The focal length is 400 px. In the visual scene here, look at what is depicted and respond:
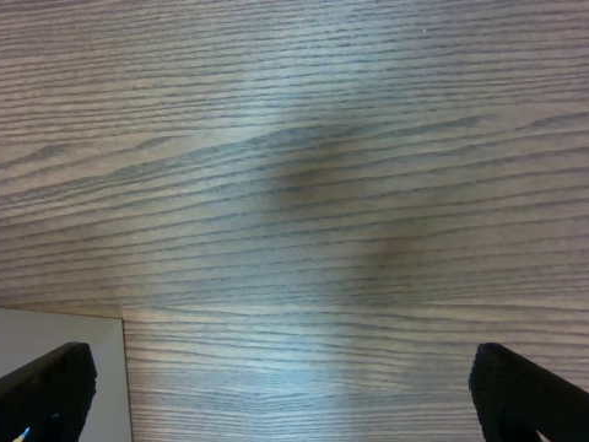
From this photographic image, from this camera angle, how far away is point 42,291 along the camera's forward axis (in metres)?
0.29

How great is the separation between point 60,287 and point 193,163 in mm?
141

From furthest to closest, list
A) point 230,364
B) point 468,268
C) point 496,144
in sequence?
1. point 230,364
2. point 468,268
3. point 496,144

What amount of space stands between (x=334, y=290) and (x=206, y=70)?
0.16m

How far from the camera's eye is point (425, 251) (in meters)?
0.26

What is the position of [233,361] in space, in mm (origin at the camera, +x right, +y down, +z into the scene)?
(-45, 103, 292)

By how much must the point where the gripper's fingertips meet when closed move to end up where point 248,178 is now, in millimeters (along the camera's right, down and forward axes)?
(-25, -62, 159)

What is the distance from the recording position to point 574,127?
23.4 centimetres

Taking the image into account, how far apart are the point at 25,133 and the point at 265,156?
16.2 centimetres

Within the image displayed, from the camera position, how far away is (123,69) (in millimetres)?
240

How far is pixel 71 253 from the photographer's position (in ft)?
0.91

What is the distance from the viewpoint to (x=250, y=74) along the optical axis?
0.778ft

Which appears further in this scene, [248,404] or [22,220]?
[248,404]

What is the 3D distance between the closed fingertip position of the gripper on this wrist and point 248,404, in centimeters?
23.4

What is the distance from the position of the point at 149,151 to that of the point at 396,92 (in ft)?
0.52

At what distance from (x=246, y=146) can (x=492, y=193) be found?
154 mm

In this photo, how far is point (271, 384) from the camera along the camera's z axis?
29.5 centimetres

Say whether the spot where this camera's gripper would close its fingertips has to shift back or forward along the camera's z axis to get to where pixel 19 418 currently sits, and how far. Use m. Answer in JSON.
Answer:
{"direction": "back", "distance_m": 0.027}

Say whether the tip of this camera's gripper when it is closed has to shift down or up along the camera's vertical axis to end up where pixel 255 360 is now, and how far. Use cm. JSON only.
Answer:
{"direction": "down", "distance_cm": 6.7}

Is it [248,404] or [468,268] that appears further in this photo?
[248,404]

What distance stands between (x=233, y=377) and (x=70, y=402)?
0.23 m

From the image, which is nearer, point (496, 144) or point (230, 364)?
point (496, 144)

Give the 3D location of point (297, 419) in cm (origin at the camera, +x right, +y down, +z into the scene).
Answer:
(0.2, 15.0, 30.2)

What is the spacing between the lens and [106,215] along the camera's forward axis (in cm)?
26.7

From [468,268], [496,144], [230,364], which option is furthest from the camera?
[230,364]

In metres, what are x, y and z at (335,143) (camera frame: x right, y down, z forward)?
(0.025, -0.048, 0.245)

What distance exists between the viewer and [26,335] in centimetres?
26.1
